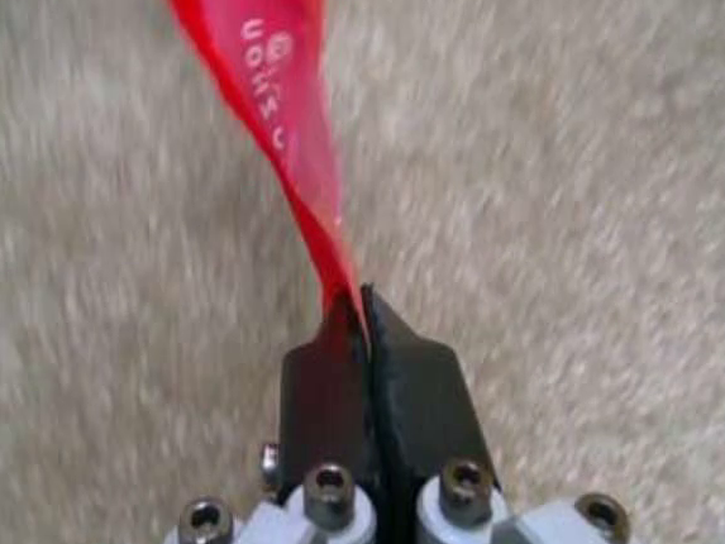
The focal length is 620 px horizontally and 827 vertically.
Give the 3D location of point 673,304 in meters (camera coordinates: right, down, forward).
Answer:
(0.109, 0.009, 0.227)

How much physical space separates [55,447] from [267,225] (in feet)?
0.233

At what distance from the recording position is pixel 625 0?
268 millimetres

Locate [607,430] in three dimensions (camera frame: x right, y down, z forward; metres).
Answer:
(0.077, 0.038, 0.199)

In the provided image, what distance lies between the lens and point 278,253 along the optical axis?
17.2 centimetres

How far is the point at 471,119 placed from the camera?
0.215m

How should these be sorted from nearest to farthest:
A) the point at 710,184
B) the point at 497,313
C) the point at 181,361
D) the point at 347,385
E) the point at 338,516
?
the point at 338,516
the point at 347,385
the point at 181,361
the point at 497,313
the point at 710,184

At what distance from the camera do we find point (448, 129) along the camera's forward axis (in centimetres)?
21.0

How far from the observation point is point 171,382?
0.149 m

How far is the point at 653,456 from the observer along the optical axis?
0.203 m

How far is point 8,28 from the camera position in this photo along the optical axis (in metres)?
0.159

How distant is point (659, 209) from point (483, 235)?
3.13 inches

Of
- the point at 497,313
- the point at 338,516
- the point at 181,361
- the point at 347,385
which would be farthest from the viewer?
the point at 497,313

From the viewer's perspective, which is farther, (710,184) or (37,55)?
(710,184)

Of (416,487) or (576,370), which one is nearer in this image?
(416,487)

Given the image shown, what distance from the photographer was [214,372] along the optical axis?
15.5 cm

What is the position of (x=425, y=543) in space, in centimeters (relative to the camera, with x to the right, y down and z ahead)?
(1.0, 3.2, 9.5)

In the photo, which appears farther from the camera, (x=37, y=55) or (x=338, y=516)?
(x=37, y=55)

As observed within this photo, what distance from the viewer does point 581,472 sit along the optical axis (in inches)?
7.47

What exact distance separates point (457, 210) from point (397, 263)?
27 mm

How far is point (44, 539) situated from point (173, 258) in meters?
0.060

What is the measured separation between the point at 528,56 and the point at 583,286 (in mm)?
68

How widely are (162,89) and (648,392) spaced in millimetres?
169
